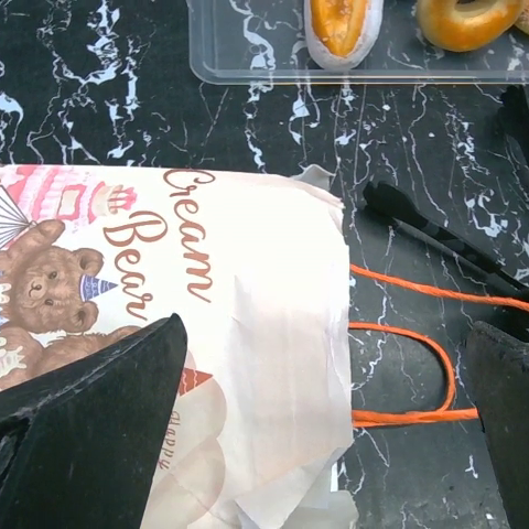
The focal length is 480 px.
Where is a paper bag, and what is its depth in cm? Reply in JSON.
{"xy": [34, 258], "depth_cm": 23.3}
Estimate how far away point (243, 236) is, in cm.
24.8
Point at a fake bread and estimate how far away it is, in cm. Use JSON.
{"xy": [343, 21], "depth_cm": 40.1}
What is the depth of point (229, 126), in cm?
41.1
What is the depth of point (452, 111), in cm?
44.8
